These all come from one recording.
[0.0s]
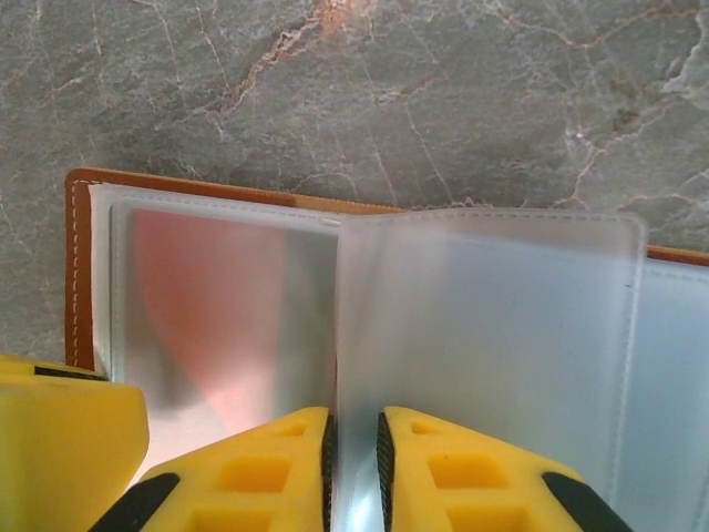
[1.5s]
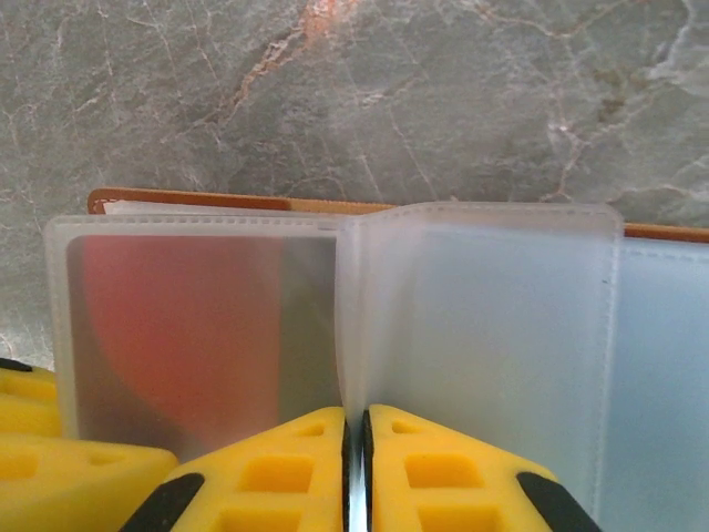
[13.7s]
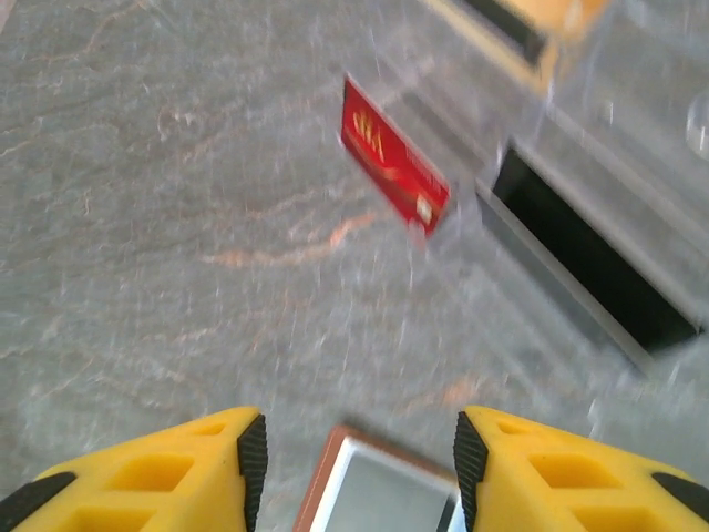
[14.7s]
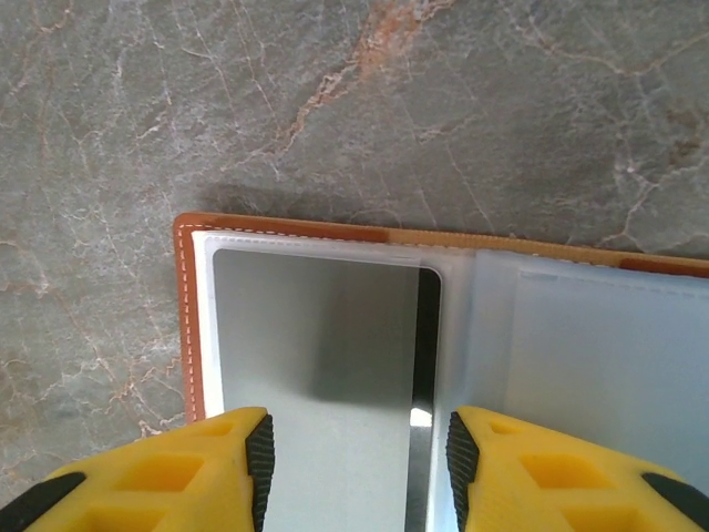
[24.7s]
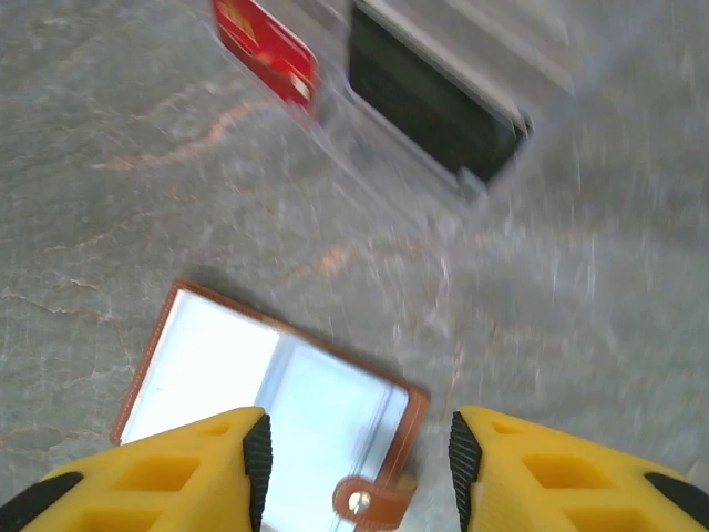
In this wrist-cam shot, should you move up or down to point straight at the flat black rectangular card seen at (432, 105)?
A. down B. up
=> B
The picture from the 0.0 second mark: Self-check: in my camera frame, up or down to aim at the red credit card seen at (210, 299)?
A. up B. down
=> A
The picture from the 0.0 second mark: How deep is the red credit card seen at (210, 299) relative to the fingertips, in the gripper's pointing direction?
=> 1.2 cm
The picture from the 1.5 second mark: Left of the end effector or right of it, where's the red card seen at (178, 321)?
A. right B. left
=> B
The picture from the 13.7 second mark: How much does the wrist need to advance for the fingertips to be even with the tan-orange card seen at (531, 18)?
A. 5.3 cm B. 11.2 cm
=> B
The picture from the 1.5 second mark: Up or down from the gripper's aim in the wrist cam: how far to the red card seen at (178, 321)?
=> Up by 1.8 cm
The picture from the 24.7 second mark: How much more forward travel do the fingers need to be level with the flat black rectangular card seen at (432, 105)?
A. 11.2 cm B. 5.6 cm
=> A
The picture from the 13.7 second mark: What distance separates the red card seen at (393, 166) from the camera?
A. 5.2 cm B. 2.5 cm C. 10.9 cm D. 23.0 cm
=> D
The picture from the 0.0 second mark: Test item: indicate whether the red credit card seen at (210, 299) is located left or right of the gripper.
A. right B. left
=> B
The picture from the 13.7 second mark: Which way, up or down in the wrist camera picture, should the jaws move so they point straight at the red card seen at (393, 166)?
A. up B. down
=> A
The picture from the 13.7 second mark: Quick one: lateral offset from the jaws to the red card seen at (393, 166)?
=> Right by 1.8 cm
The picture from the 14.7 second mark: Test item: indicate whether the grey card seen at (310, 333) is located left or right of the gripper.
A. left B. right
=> A
